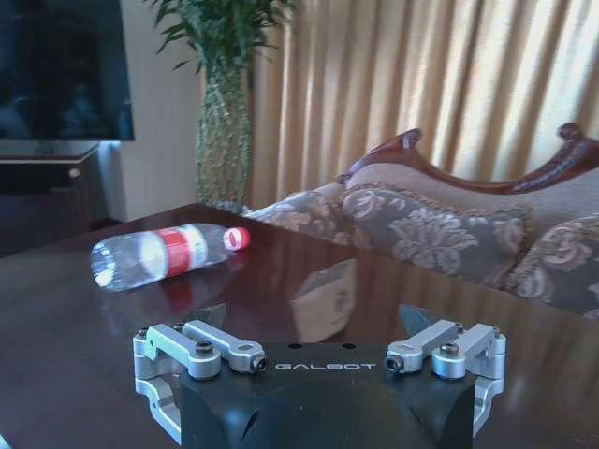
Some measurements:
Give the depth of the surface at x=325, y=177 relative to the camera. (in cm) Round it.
Close to 252 cm.
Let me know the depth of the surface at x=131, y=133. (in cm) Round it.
217 cm, roughly.
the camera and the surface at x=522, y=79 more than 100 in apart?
No.
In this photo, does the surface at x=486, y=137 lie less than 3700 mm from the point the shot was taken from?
Yes.
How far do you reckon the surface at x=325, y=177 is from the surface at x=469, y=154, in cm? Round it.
About 92 cm, straight-line.
